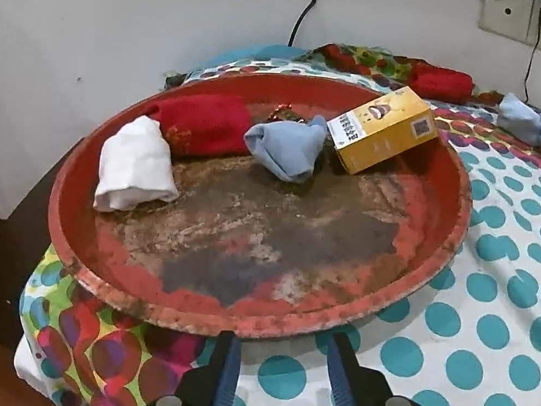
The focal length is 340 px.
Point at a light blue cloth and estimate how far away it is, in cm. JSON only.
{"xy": [286, 147], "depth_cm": 24.2}
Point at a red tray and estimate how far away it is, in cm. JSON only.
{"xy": [253, 254], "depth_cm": 21.8}
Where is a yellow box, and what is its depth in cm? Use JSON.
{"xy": [390, 124], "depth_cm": 24.3}
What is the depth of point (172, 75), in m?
0.475
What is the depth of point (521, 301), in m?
0.178
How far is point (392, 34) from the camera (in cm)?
41.6
